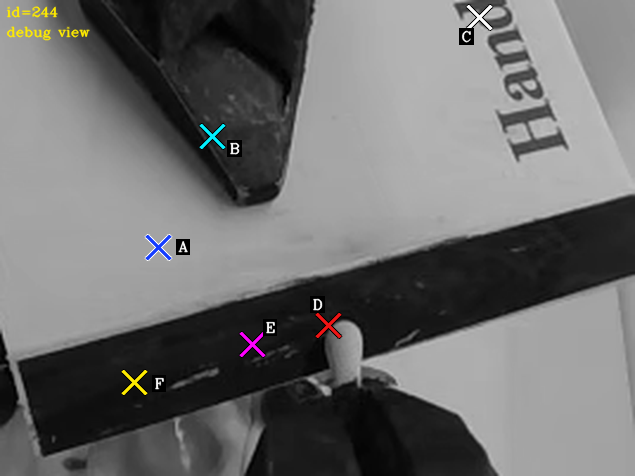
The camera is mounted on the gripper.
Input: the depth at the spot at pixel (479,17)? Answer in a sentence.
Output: The distance from the camera to the spot at pixel (479,17) is 13.5 centimetres.
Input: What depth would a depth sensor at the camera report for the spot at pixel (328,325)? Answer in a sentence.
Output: From the lens, the spot at pixel (328,325) is about 11.4 centimetres away.
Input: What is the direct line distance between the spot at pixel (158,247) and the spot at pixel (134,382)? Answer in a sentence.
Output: Measured in 3D, the distance from the spot at pixel (158,247) to the spot at pixel (134,382) is 1.6 centimetres.
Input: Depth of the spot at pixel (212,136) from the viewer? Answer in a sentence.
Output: The estimated depth of the spot at pixel (212,136) from the camera is 10.9 centimetres.
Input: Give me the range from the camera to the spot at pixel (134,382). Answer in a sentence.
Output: The distance between the lens and the spot at pixel (134,382) is 10.7 centimetres.
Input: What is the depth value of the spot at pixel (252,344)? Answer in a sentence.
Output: The spot at pixel (252,344) has a depth from the camera of 11.1 centimetres.
